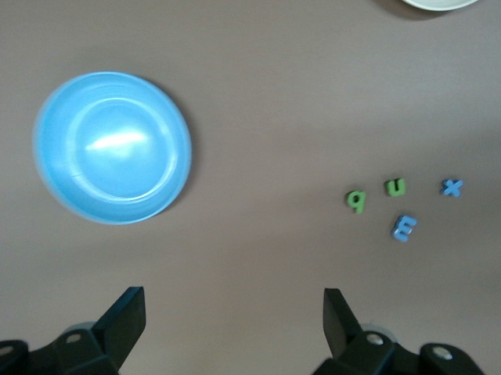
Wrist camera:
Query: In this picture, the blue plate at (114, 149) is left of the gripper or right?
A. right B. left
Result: B
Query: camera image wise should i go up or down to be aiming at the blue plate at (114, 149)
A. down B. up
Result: B
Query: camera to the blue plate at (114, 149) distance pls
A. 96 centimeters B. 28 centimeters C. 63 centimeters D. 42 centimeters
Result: D
